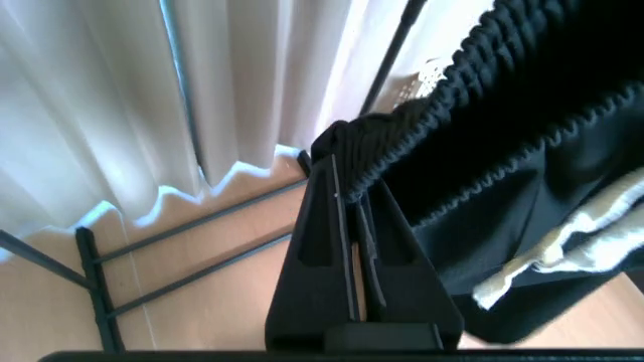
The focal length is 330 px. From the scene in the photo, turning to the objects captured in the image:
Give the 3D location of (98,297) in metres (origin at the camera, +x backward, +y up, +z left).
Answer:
(-0.911, -0.323, 0.611)

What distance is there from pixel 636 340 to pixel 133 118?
1800mm

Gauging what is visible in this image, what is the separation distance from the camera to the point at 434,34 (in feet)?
3.371

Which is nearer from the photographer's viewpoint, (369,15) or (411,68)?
(369,15)

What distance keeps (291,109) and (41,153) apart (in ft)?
2.161

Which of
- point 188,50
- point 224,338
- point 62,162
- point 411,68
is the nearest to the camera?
point 188,50

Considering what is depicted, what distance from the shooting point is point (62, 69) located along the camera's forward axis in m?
0.584

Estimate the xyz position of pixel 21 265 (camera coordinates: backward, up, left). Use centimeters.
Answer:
(-94.7, -24.6, 85.5)

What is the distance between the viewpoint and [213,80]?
76.9 centimetres

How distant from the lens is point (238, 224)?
1.116 meters

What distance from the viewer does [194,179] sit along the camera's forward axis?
1019mm

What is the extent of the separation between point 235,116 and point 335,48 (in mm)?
347

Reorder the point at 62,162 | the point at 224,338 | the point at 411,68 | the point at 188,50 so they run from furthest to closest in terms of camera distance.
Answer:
the point at 411,68 → the point at 224,338 → the point at 62,162 → the point at 188,50

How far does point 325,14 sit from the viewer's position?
775 mm

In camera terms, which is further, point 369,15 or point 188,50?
point 369,15

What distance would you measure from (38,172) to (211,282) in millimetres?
527

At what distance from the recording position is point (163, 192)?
110.6 cm

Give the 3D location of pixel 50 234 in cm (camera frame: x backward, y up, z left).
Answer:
(-99.0, -16.3, 80.7)

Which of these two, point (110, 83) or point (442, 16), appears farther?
point (442, 16)

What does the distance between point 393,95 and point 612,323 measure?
3.840ft

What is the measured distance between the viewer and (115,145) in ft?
2.557

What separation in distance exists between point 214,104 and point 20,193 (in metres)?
0.519

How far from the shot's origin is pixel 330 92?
39.56 inches
